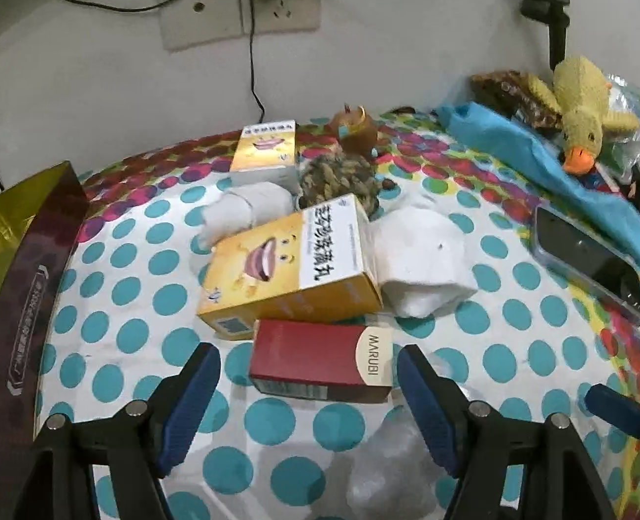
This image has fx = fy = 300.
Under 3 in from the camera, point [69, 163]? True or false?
False.
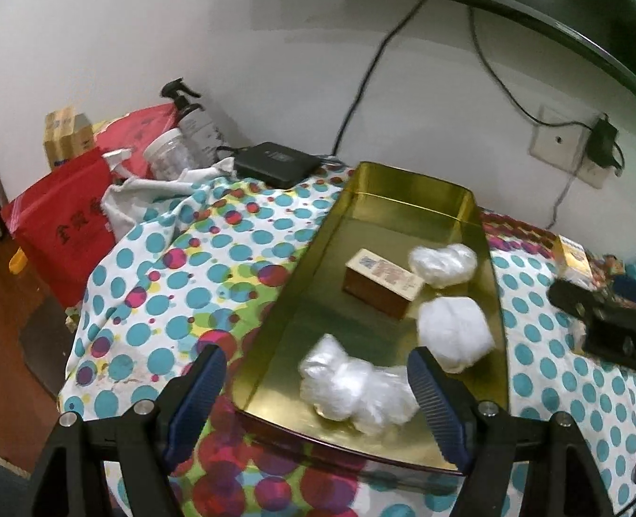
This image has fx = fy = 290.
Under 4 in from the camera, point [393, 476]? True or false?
False.
